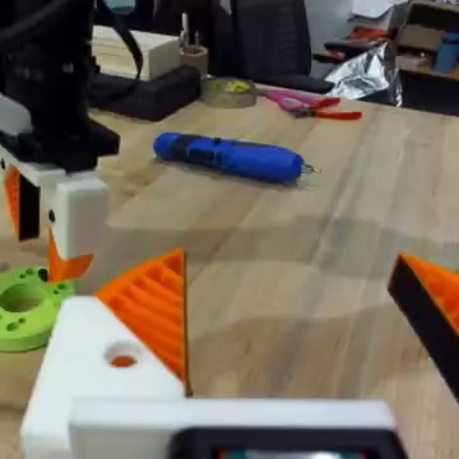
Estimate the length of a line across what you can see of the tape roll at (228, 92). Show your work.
Real span ≈ 10.0 cm
Edge pixels: (202, 93), (255, 93)
Span in pixels = 255 - 202 = 53 px
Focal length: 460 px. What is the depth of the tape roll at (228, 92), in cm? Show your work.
Depth = focal length * real span / span in pixels = 460 * 10.0 / 53 = 86.8 cm
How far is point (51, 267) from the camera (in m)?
0.361
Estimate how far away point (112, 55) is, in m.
0.796
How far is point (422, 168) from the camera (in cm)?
66.4
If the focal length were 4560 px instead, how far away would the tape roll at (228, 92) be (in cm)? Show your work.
Depth = focal length * real span / span in pixels = 4560 * 10.0 / 53 = 860.4 cm
